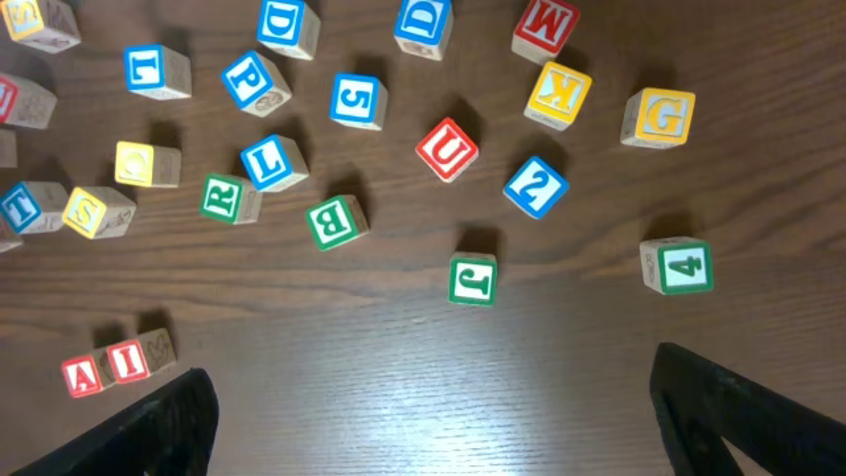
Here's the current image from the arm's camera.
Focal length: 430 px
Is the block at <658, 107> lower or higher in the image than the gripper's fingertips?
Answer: higher
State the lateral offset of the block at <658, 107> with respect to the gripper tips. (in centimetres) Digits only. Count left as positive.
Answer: -14.2
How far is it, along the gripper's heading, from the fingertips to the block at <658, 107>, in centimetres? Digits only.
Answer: 19.2
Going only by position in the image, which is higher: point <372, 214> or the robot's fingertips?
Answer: point <372, 214>
